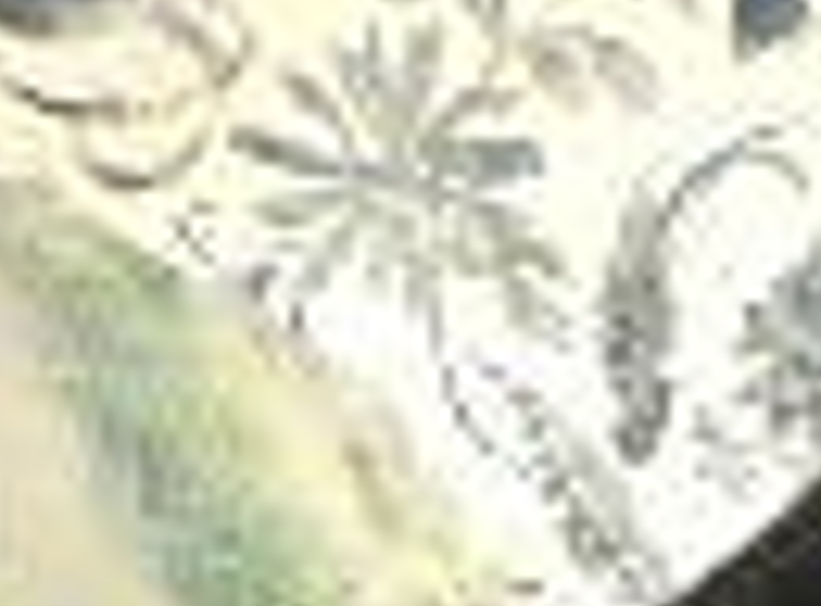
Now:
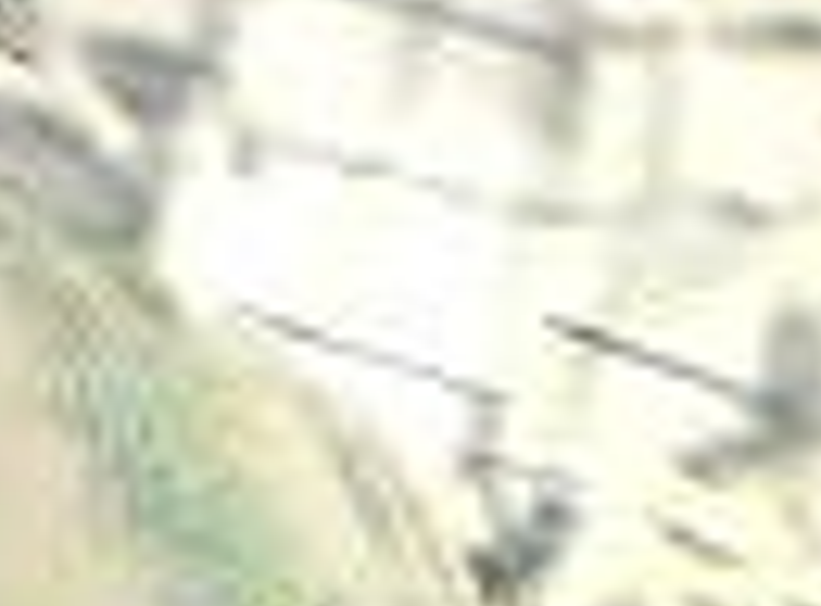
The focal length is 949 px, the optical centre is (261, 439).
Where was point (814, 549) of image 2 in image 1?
[225, 61]
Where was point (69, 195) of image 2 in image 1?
out of view
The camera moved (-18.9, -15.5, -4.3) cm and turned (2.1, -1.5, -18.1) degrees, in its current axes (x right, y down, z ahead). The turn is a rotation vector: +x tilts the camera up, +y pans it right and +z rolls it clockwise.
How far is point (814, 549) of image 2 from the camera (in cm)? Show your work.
In image 1: (225, 61)
Lens distortion: too large to triangulate
Estimated depth ≈ 34.9 cm
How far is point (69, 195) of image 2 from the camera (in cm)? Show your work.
In image 1: out of view, so can't triangulate
Estimated depth ≈ 33.4 cm
